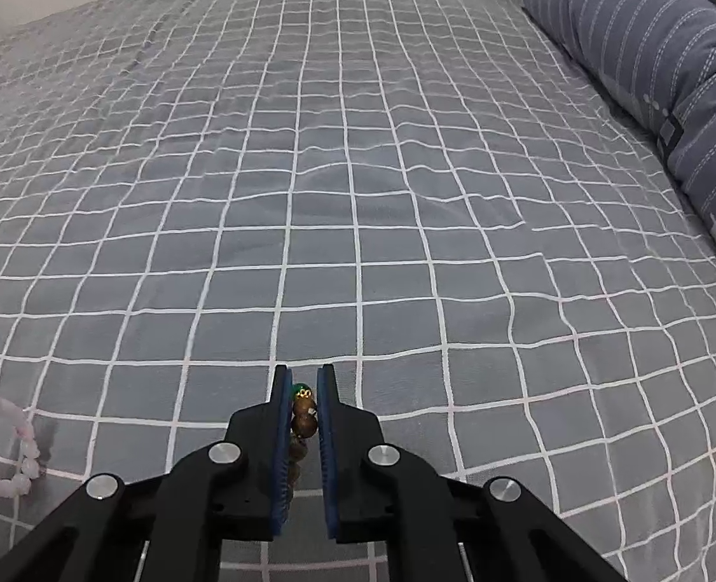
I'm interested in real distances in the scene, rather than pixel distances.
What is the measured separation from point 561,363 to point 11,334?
1.233 ft

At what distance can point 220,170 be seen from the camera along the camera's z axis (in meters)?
0.318

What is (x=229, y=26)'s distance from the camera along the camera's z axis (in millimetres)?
529

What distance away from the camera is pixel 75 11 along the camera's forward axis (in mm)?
567

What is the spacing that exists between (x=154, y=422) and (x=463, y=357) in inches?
6.94

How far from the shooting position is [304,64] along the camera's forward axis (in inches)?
18.10

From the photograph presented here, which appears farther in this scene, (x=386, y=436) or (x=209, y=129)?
(x=209, y=129)

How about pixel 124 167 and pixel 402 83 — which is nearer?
pixel 124 167

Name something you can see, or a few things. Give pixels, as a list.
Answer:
- wooden bead bracelet (302, 415)

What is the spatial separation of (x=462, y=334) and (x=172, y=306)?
0.181 meters

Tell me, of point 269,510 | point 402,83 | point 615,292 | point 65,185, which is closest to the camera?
point 269,510

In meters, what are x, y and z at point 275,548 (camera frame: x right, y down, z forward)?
(-0.034, 0.120, 0.151)

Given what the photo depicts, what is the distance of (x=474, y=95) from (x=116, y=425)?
19.64 inches

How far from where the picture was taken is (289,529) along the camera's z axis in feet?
0.516

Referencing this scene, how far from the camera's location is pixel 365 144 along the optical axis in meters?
0.354

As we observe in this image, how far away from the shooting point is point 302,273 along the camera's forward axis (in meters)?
0.254

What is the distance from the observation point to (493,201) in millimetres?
318

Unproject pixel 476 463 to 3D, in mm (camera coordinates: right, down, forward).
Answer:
(64, 89, 184)
